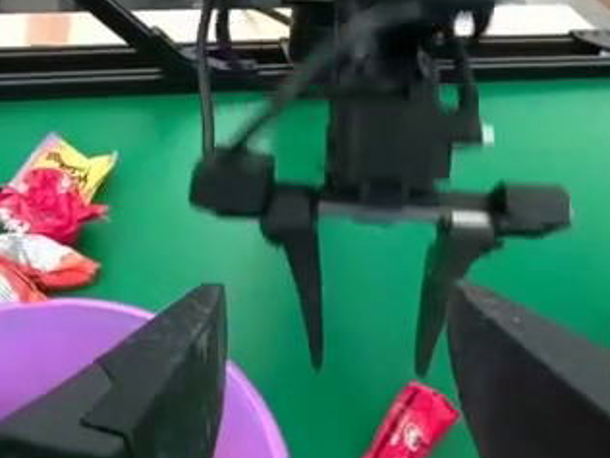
* **distance from camera to the red candy at pixel 402,447 (cm):** 33.8
* **pixel 122,194 distance from lens (cm):** 49.3
* **camera depth of pixel 163,163 (cm):** 52.5
* **camera-to-pixel 547,242 distance (cm):** 50.3
* **distance pixel 122,194 to the red candy at pixel 402,447 (cm):** 28.9
* **pixel 591,437 range from camera (cm):** 6.8
* **pixel 599,449 distance from viewpoint (cm):** 6.7
